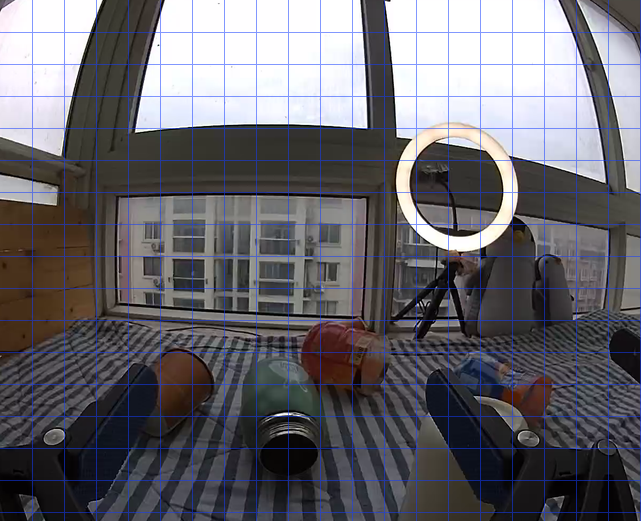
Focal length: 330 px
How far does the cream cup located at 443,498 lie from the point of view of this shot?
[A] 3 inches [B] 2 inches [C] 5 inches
[C]
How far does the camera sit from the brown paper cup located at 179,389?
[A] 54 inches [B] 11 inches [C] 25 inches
[B]
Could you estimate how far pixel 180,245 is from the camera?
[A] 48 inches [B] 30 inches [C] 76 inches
[B]
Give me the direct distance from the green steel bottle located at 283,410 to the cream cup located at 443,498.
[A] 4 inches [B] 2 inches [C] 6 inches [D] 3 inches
[C]
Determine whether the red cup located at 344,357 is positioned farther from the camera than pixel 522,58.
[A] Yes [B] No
[B]
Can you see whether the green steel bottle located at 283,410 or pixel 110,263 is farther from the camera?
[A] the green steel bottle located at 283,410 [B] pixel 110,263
[B]
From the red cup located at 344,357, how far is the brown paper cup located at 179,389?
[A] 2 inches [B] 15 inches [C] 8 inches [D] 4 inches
[C]
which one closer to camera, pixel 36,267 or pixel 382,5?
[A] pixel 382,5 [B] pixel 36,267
[B]
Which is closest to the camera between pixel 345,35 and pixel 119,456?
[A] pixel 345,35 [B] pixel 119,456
[B]
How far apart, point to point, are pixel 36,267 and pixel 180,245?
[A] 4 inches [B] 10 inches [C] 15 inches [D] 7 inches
[C]
